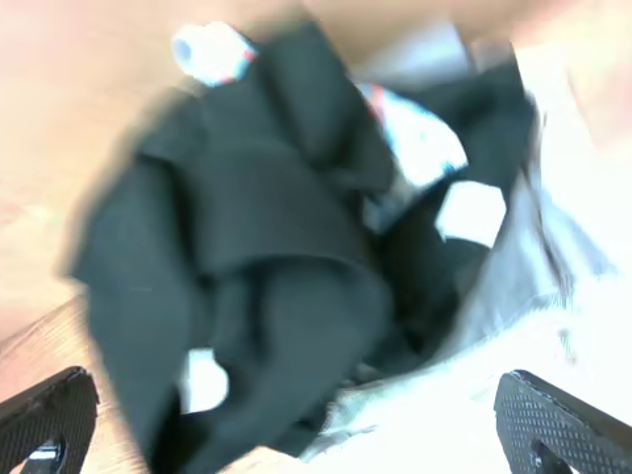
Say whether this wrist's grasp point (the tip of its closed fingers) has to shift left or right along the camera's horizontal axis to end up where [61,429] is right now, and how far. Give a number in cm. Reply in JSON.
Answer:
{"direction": "left", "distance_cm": 4.4}

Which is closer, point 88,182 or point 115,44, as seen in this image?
point 115,44

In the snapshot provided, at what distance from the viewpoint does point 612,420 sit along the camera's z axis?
7.0 cm

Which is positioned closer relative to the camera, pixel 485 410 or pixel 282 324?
pixel 282 324

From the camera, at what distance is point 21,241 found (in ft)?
1.404

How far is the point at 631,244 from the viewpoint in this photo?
1.003ft

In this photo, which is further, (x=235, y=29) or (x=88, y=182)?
(x=88, y=182)

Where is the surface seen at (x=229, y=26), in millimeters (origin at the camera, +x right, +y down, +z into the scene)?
(-63, -152, 305)

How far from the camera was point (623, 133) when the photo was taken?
0.333m

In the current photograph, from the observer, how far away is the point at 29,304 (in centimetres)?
53.6

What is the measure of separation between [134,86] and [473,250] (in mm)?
272

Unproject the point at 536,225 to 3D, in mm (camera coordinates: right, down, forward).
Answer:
(130, -7, 258)

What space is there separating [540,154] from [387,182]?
0.395 ft

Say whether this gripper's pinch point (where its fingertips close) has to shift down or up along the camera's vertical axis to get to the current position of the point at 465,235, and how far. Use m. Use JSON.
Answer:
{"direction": "up", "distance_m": 0.036}

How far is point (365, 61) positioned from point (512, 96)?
0.434 feet

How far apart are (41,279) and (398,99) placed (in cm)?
45.7

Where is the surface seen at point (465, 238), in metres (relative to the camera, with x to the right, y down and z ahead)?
(0.088, 0.001, 0.258)

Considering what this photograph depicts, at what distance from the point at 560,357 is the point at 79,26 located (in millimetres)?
368

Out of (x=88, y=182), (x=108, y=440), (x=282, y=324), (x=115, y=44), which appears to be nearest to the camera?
(x=282, y=324)

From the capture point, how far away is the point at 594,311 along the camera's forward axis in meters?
0.263

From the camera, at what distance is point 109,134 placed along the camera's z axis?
0.352 m

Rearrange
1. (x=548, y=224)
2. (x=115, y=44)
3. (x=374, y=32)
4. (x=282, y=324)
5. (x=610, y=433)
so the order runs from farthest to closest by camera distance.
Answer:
(x=374, y=32) > (x=115, y=44) > (x=548, y=224) > (x=282, y=324) > (x=610, y=433)

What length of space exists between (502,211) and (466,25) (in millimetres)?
197

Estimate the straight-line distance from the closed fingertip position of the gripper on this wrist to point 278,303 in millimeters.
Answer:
109

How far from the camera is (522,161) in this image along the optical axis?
0.907 feet

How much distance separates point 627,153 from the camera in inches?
12.88

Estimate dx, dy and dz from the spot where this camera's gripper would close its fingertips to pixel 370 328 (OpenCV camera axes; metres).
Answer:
(0.030, 0.008, 0.107)
